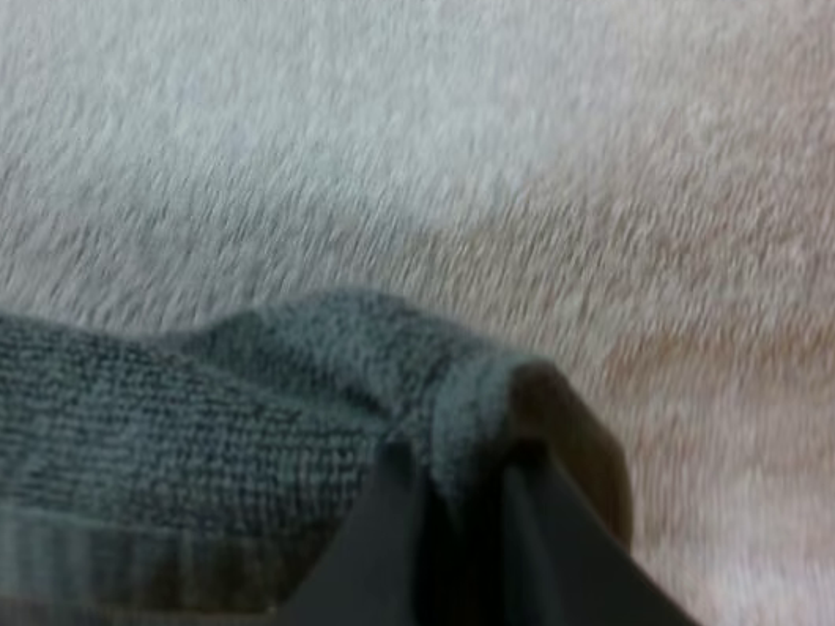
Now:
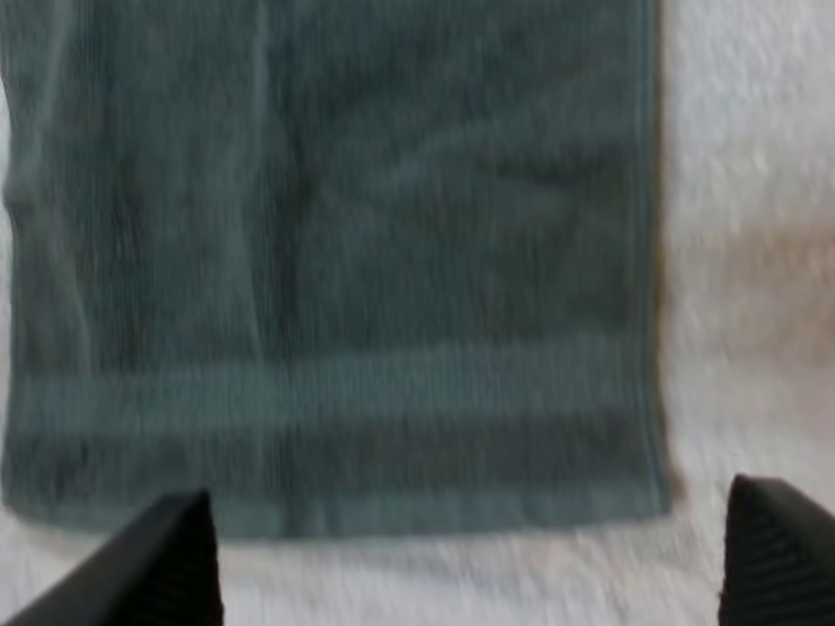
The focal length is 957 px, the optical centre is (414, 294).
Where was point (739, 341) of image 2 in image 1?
[787, 505]
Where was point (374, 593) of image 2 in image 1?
out of view
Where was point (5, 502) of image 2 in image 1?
out of view
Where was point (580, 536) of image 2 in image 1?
out of view
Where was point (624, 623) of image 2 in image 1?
out of view
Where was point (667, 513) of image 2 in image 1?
out of view
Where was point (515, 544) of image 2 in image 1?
out of view
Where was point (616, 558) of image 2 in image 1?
out of view
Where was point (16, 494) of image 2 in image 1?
out of view
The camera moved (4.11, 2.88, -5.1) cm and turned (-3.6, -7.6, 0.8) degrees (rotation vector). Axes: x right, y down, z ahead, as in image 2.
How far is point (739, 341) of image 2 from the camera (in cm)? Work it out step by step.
Same point in image 1: (787, 505)
Lens distortion: small
With the camera's turn undone = (787, 505) rotated by (3.6, 7.6, -0.8) degrees = (939, 448)
Disparity in x = 939 - 739 = 200 px
Pixels from centre = 939 - 414 = 525 px
Depth = (focal length × move right - pixels from centre × move ahead) / disparity = (957 × 4.11 - 525 × (-5.1)) / 200 = (3933.27 - (-2677.5)) / 200 = 6610.77 / 200 = 33.1 cm
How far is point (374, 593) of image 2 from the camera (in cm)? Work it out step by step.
Same point in image 1: out of view, so can't triangulate
Estimated depth ≈ 37.6 cm
